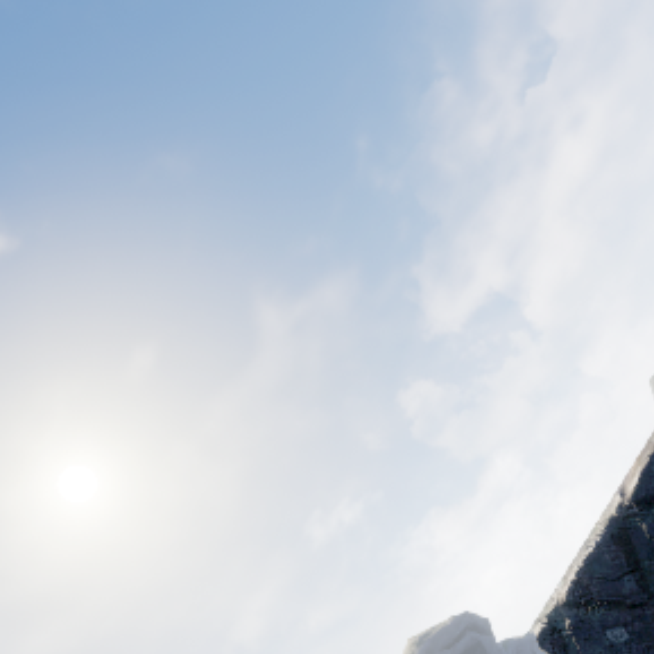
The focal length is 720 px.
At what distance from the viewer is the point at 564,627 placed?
65.5 inches

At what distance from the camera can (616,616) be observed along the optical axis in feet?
5.18

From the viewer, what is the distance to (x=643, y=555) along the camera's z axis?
1.53m

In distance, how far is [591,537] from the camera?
1634mm

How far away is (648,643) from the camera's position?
1538mm

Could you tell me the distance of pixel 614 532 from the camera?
5.13 ft
